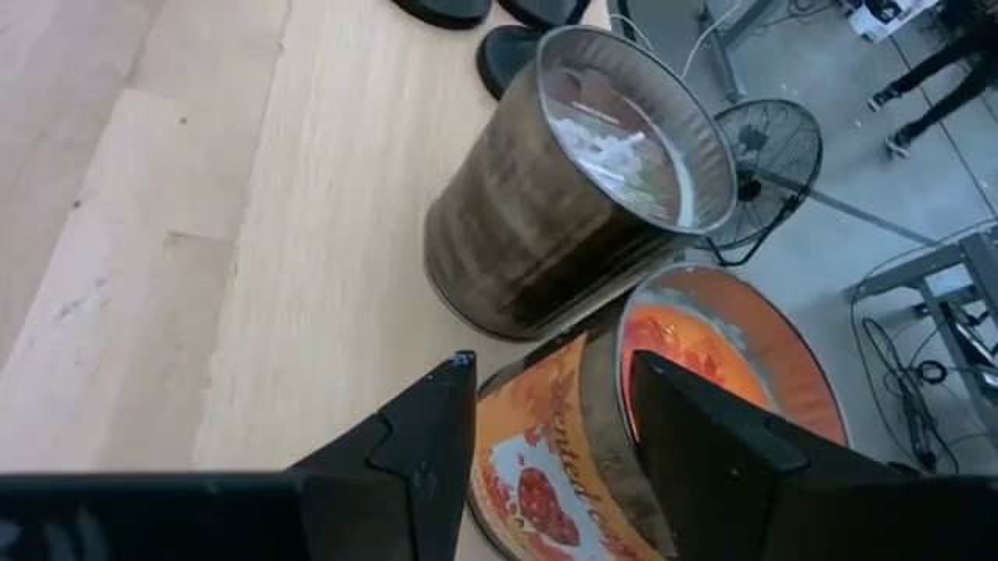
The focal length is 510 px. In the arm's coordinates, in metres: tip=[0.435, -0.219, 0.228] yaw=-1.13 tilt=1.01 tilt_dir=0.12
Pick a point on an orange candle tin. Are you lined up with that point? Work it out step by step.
Orange candle tin: pixel (540, 430)
Spot straight below the gripper: (337, 513)
Gap right in the image ≈ 0.010 m
Gap up in the image ≈ -0.006 m (measured in the arm's xy plane; from this camera angle, the point appears above the landing spot)
Image right, in the arm's axes = (cos(yaw), sin(yaw)) = (cos(-1.13), sin(-1.13)) = (0.427, -0.904)
Image up, in the arm's axes = (-sin(yaw), cos(yaw)) = (0.904, 0.427)
Move = gap right · image right + gap up · image up = 0.010 · (0.427, -0.904) + (-0.006) · (0.904, 0.427) = (-0.001, -0.012) m
Goal = tip + move = (0.435, -0.219) + (-0.001, -0.012) = (0.434, -0.231) m
Length of the move = √((-0.001)² + (-0.012)²) = 0.012 m
Lined up (within 0.02 m)? 0.012 < 0.02, so yes
